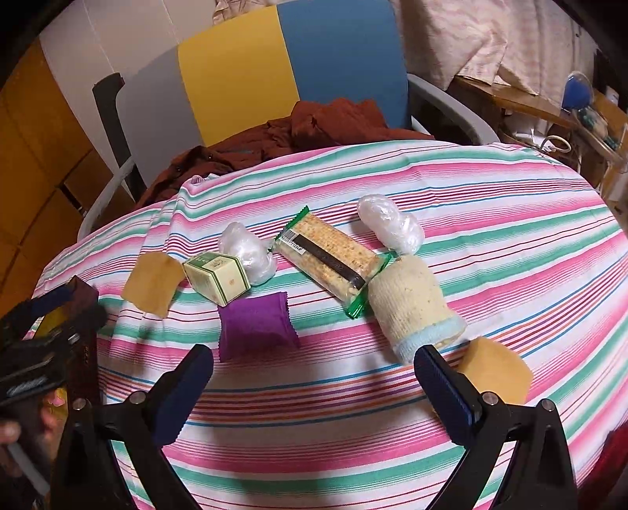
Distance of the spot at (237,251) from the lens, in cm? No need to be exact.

21cm.

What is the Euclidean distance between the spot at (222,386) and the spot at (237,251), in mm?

120mm.

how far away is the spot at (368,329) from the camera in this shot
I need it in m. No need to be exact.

0.19m.

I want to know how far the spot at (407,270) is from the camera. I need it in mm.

165mm.

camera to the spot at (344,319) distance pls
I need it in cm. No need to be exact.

20cm.

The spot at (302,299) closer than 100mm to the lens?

No.

